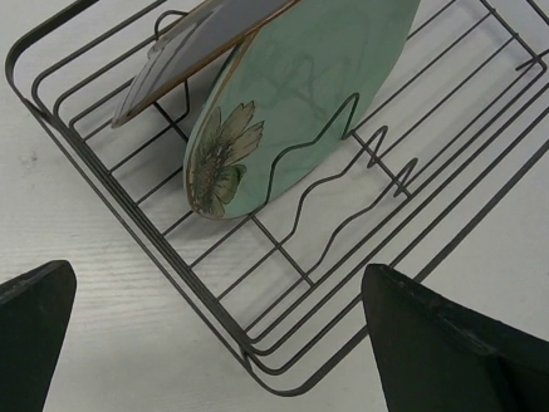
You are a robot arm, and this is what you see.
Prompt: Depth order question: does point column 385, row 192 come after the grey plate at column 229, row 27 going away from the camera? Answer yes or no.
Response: yes

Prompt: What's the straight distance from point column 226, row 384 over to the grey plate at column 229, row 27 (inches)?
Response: 10 in

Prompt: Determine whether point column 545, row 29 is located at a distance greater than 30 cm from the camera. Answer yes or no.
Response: yes

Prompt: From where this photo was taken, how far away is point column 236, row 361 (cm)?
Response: 36 cm

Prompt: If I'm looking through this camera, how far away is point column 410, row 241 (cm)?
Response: 41 cm

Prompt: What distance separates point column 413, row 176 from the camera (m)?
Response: 0.42 m

